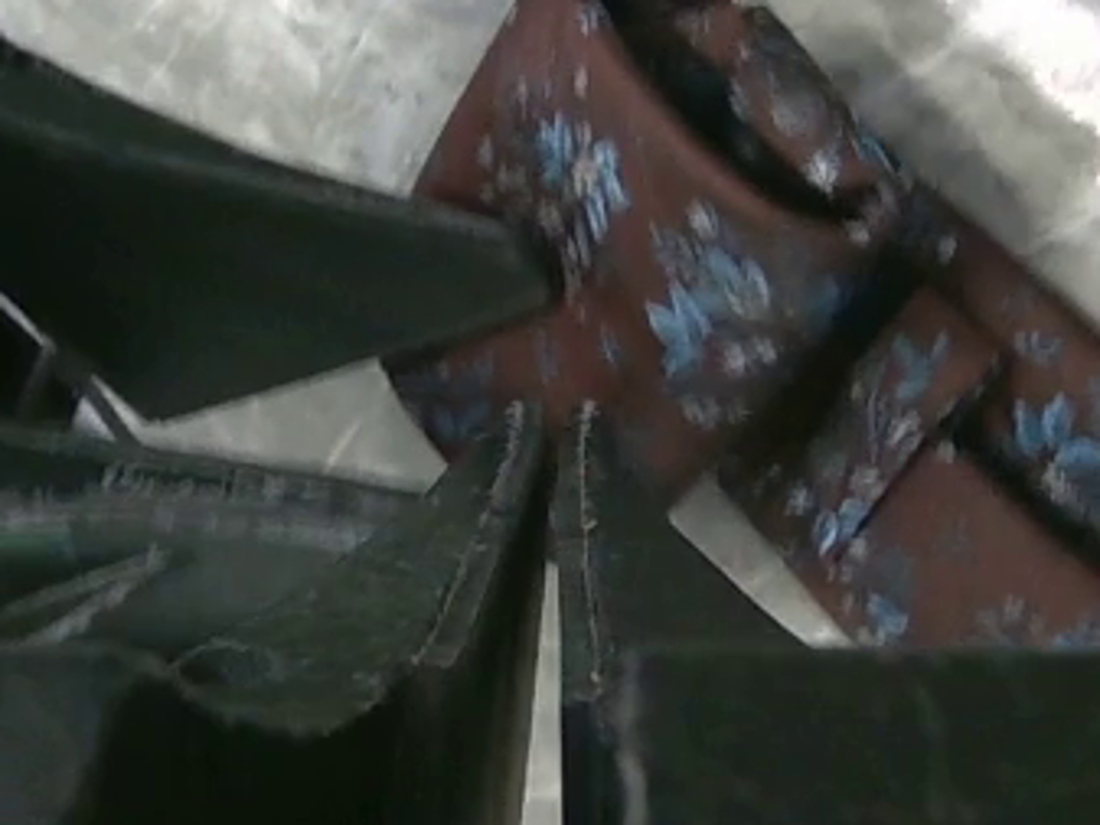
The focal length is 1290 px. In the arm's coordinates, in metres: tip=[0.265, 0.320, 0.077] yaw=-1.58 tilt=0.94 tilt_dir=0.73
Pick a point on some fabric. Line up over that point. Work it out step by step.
Fabric: at (785, 321)
Spot straight below the gripper: (778, 347)
Offset right in the image ≈ 0.016 m
Offset up in the image ≈ 0.011 m
Image right, in the arm's axes = (cos(yaw), sin(yaw)) = (cos(-1.58), sin(-1.58)) = (-0.009, -1.000)
Image up, in the arm's axes = (-sin(yaw), cos(yaw)) = (1.000, -0.009)
Move = offset right * image right + offset up * image up = 0.016 * (-0.009, -1.000) + 0.011 * (1.000, -0.009) = (0.011, -0.016) m
Target = tip + move = (0.265, 0.320) + (0.011, -0.016) = (0.276, 0.304) m
Length of the move = sqrt(0.011^2 + (-0.016)^2) = 0.019 m
Lined up before moving (within 0.02 m)? 0.019 < 0.02, so yes
